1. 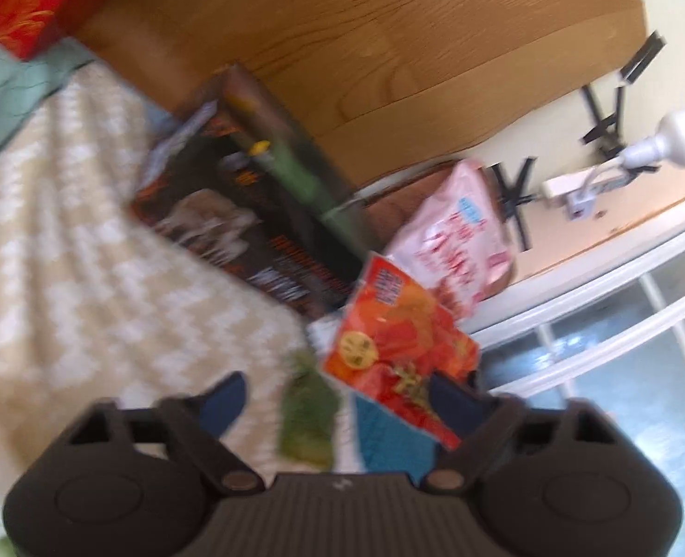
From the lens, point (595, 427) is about 0.064m away.
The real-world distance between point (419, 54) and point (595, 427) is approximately 0.319m.
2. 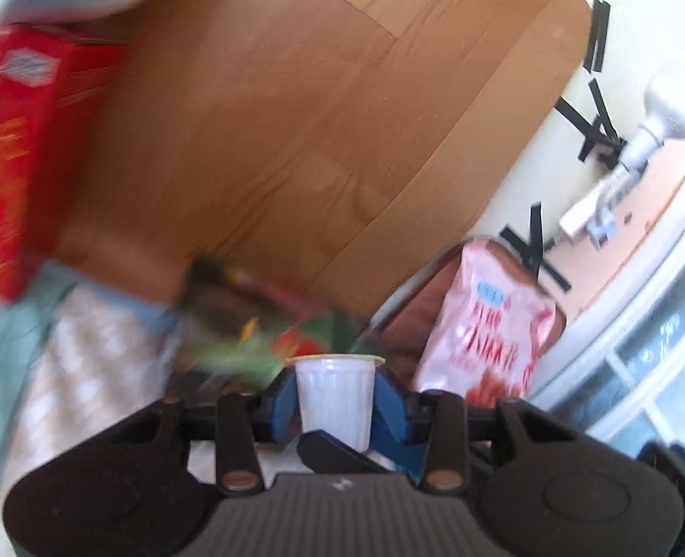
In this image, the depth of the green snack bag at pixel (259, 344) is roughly 0.223m.
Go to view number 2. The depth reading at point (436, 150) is 0.289m.
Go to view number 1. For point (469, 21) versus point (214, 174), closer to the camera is point (214, 174).
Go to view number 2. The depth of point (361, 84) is 0.247m.
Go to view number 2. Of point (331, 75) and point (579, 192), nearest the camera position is point (331, 75).
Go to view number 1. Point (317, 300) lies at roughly 0.292m from the camera.
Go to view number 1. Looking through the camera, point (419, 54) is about 0.268m away.
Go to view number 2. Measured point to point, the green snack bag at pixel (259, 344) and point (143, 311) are 0.129m apart.
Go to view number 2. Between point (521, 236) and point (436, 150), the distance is 0.194m.
